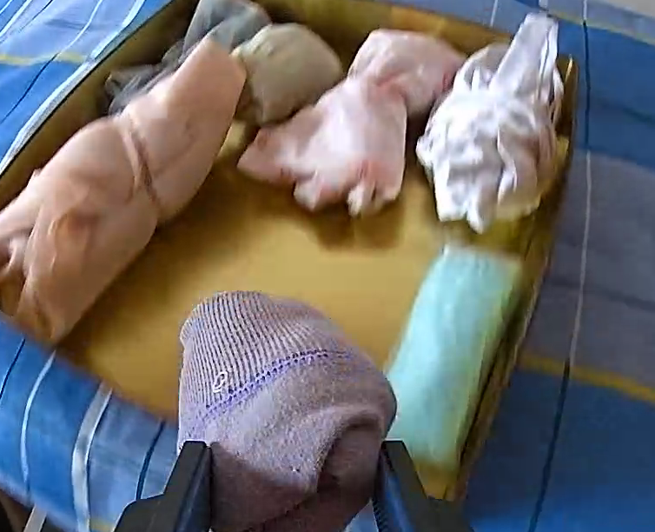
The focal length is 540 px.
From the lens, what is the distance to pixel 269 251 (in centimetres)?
27.9

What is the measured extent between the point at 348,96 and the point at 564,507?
234 millimetres

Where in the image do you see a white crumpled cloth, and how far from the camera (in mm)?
(495, 133), 225 mm

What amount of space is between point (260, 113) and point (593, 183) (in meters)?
0.208

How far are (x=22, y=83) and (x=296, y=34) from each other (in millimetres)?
255

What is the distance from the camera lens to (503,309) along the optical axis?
225mm

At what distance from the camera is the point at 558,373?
9.69 inches

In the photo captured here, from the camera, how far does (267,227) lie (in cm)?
28.6

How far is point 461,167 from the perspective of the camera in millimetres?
225

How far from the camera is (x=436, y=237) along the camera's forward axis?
27.6 centimetres

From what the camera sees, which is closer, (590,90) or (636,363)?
(636,363)

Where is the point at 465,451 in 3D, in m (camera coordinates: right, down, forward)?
(0.056, 0.073, 0.200)

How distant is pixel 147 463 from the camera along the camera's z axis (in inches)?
9.21

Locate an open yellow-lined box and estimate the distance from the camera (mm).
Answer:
(269,255), 277 mm

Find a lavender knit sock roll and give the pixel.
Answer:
[282,428]

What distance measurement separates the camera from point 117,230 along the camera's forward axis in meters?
0.258

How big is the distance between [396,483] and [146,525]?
0.048 metres

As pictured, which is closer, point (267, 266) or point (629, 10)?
point (267, 266)

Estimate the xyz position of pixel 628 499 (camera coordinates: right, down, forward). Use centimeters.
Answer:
(15.0, 10.9, 21.3)
